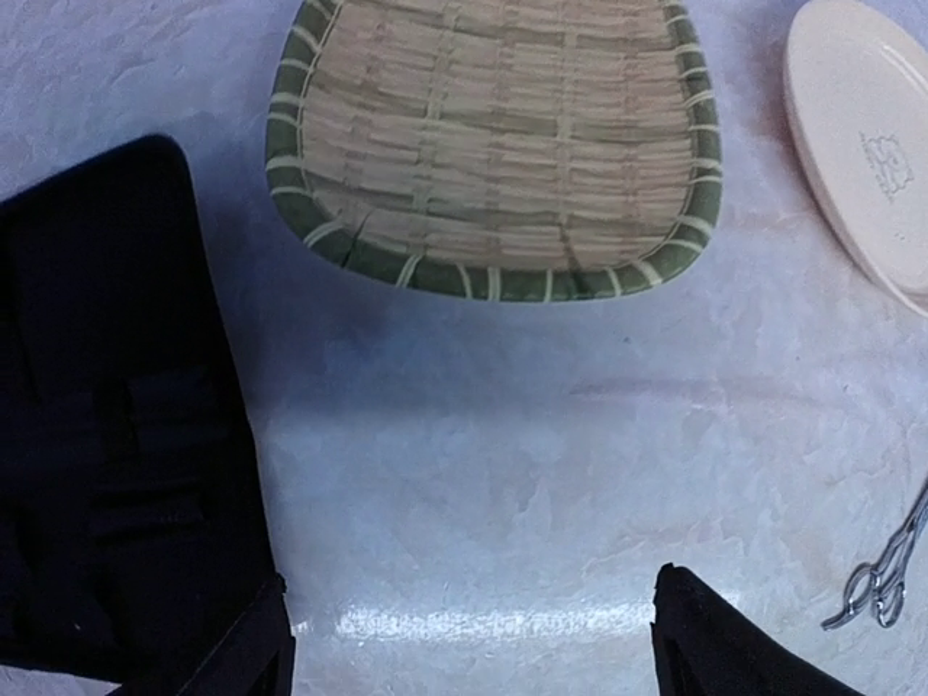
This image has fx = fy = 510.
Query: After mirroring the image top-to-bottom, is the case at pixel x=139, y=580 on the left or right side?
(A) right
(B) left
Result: (B) left
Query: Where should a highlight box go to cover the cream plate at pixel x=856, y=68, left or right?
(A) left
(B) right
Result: (B) right
